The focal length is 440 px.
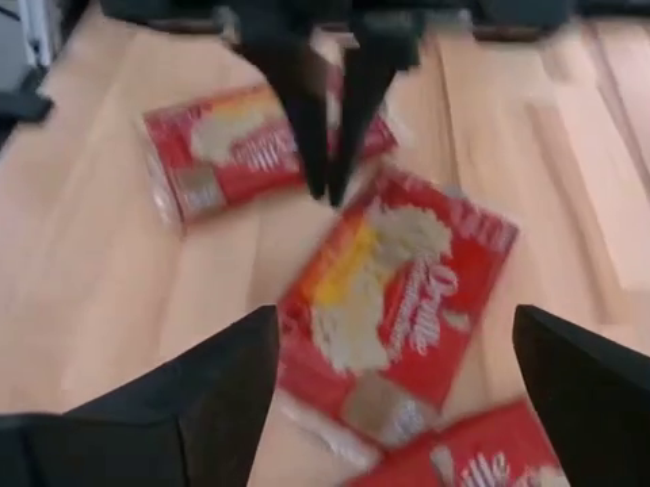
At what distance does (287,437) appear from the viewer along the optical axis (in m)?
0.224

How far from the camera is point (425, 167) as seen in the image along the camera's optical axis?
12.60 inches

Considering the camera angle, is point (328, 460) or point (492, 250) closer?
point (328, 460)

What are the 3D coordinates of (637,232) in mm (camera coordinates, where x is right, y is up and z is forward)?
(217, 8, 285)

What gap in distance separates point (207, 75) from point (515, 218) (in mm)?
278

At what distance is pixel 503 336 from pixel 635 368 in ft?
0.630

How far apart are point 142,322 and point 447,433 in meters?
0.179

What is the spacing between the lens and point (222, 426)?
73 mm

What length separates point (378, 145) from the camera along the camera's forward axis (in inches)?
12.70

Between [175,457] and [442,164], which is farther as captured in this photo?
[442,164]

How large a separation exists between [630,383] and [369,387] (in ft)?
0.568

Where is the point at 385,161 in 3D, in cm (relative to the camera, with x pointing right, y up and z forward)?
(4.5, 6.1, 32.3)

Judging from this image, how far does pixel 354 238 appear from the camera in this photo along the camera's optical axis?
0.272 meters

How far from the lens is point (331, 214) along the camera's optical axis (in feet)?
0.977

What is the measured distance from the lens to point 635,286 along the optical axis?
10.36 inches

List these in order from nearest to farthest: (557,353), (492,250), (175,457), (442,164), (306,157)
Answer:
1. (175,457)
2. (557,353)
3. (306,157)
4. (492,250)
5. (442,164)

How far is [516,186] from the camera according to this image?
0.309m

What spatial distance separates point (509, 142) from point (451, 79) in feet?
0.279

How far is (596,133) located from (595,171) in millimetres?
43

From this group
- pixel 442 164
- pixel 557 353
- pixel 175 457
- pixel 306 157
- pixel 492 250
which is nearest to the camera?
pixel 175 457

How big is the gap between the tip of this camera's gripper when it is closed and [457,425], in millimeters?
138

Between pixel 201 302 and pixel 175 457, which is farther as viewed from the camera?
pixel 201 302

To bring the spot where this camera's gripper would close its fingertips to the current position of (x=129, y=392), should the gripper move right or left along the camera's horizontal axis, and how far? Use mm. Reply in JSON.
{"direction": "left", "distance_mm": 48}

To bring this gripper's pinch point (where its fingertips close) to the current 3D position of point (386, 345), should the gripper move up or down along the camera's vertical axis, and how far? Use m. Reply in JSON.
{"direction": "down", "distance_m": 0.037}

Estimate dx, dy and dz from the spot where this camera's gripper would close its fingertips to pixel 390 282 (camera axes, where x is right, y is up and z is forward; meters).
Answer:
(0.019, -0.004, 0.148)

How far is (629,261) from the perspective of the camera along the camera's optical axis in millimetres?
273

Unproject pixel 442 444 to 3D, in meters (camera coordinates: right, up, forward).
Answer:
(0.057, -0.097, 0.206)
